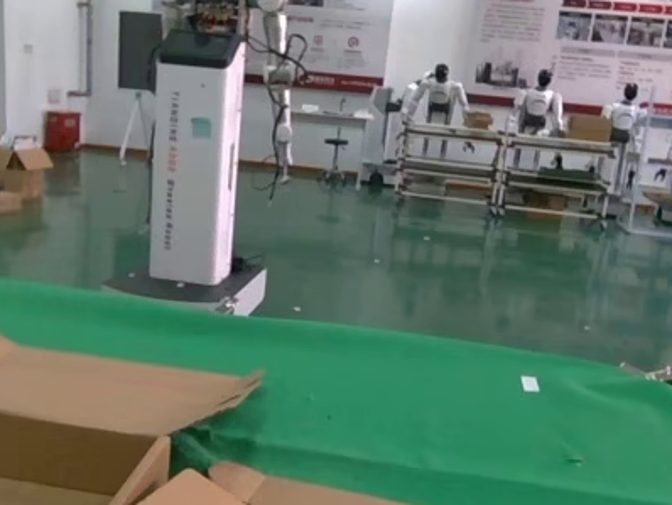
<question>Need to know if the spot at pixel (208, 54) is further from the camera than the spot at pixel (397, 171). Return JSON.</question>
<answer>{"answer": false}</answer>
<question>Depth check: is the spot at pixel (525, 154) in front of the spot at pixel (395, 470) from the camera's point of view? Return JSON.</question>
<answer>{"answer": false}</answer>
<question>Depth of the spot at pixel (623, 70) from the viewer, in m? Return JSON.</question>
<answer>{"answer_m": 6.52}</answer>
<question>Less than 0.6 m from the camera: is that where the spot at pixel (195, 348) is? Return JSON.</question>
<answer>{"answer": false}</answer>
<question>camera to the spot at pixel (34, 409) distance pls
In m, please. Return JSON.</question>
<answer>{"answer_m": 0.48}</answer>
